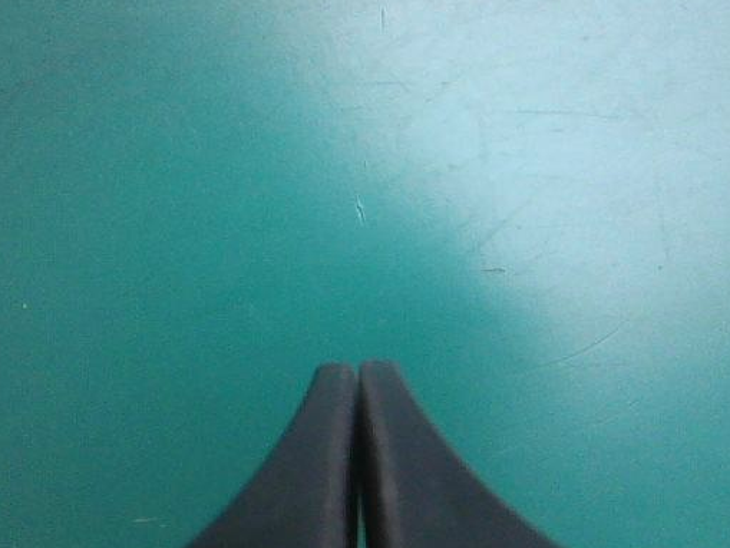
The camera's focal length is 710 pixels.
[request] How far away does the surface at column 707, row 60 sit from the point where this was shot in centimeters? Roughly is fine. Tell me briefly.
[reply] 24 cm, roughly.
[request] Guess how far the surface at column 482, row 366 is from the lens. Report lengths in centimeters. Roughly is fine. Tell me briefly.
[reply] Somewhere near 26 cm.
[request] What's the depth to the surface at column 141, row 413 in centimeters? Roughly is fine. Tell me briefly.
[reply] That's 27 cm.
